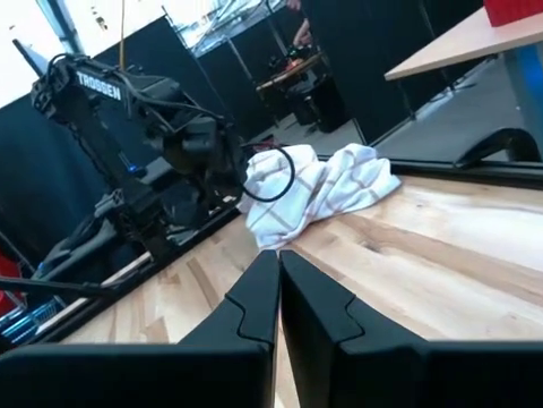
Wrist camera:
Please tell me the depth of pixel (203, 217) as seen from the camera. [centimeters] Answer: 64.0 centimeters
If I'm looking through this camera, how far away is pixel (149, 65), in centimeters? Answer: 246.4 centimeters
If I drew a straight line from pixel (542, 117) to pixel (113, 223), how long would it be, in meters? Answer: 1.926 meters
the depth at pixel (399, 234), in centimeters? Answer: 42.3 centimeters
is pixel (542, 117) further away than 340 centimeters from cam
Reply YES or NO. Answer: NO
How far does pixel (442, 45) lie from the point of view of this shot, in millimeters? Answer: 1531 millimeters
